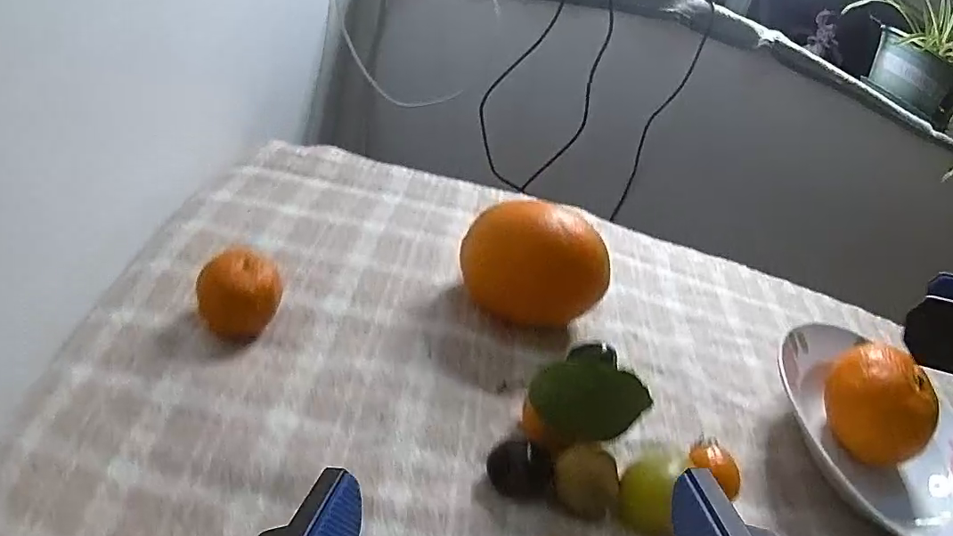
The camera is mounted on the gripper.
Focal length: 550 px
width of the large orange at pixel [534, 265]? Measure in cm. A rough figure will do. roughly 7 cm
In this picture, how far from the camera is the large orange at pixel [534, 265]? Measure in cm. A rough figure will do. roughly 26 cm
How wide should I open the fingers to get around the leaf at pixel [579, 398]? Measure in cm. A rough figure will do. roughly 3 cm
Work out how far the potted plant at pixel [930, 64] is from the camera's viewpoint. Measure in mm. roughly 567 mm
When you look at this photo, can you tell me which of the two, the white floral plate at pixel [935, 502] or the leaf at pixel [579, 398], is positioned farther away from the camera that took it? the white floral plate
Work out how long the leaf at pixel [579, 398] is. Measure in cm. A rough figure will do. roughly 5 cm
